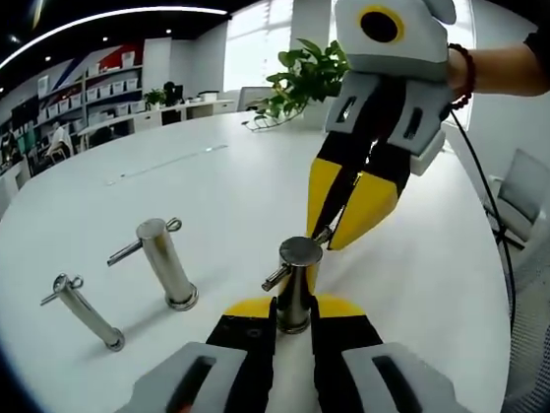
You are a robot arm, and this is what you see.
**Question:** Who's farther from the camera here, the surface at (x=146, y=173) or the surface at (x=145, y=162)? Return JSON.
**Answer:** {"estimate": "surface at (x=145, y=162)"}

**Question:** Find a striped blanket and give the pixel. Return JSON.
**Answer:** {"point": null}

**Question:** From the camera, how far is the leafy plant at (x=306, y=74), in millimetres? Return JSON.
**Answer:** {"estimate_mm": 606}

